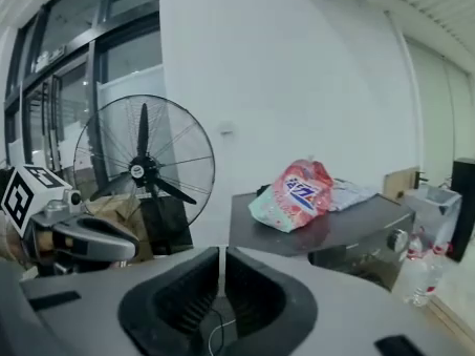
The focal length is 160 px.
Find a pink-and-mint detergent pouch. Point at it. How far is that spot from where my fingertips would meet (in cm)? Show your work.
Where the fingertips would meet: at (214, 247), depth ≈ 10.7 cm
Pink-and-mint detergent pouch: at (300, 194), depth ≈ 44.4 cm
Ahead = object depth − fingertip depth = 44.4 − 10.7 = 33.7 cm
Right of the fingertips ≈ 23.4 cm
Down from the fingertips ≈ 1.3 cm
Total distance = √(ahead² + right² + down²) = √(33.7² + 23.4² + 1.3²) = 41.0 cm
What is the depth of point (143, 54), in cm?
129.9
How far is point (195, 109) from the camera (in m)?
1.012
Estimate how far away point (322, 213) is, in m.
0.462
